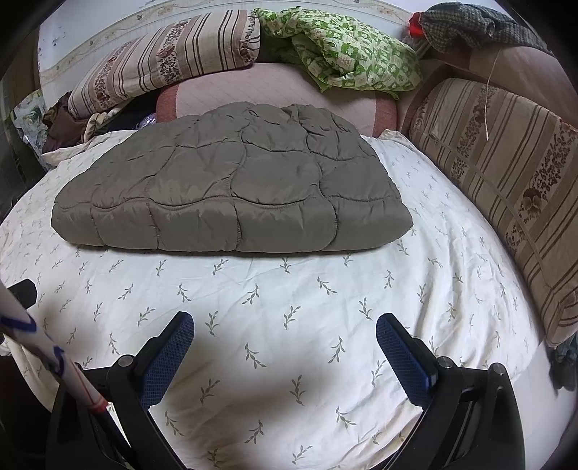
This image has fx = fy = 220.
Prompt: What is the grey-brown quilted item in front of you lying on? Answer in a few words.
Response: A white sheet with leafy sprigs

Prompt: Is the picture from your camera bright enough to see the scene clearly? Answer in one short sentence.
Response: Yes, the scene is brightly lit and clear.

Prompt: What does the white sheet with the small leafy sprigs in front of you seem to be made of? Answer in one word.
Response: Fabric

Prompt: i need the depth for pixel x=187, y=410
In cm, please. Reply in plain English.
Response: The camera sees pixel x=187, y=410 at a depth of 14.8 centimetres.

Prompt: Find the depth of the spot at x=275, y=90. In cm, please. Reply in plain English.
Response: Along the camera's viewing axis, the spot at x=275, y=90 is 54.1 centimetres out.

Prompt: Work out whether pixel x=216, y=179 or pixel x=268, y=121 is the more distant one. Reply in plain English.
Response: Depth comparison of pixel x=216, y=179 and pixel x=268, y=121: the farther is pixel x=268, y=121.

